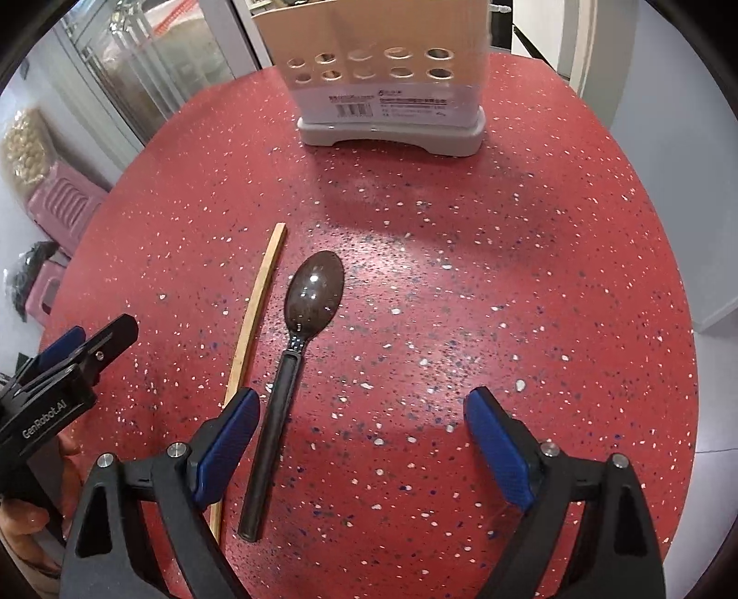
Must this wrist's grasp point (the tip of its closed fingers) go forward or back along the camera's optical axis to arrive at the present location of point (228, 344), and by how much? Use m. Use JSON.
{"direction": "forward", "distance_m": 0.024}

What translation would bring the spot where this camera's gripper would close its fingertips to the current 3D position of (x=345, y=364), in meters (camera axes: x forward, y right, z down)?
(0.007, -0.009, -0.012)

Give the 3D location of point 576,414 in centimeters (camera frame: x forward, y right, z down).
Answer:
(10.4, 10.6, 4.9)

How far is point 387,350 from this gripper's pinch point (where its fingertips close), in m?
0.023

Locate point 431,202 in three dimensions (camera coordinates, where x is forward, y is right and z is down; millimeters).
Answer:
(166, 44, -71)

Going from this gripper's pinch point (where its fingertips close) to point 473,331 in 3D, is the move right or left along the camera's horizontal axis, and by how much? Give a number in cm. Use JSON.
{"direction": "right", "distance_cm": 5.4}

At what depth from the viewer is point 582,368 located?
11.1 centimetres

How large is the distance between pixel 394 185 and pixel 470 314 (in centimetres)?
10.2

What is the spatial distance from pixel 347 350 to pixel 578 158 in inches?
9.87

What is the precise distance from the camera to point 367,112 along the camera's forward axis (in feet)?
0.555

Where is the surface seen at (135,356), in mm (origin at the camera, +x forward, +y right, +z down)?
(166, -174, 32)

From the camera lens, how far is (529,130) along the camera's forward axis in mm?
185

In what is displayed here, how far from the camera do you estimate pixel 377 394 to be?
12.8cm

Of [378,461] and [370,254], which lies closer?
[378,461]

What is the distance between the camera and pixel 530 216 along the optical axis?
15.0cm

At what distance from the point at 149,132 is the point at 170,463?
1200 mm

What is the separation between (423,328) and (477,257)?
0.052m

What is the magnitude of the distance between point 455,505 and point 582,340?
10.5cm

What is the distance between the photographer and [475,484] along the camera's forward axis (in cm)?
10.4

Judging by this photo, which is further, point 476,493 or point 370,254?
point 370,254

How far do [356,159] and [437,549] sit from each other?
25.2cm

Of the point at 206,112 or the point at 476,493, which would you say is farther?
the point at 206,112

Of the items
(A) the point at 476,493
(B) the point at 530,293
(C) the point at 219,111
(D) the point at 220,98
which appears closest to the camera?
(A) the point at 476,493

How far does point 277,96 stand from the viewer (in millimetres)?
294

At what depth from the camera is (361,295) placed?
5.88 inches

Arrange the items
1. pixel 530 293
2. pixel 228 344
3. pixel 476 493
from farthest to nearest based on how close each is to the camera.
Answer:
pixel 228 344, pixel 530 293, pixel 476 493

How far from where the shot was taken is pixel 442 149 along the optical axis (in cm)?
17.9
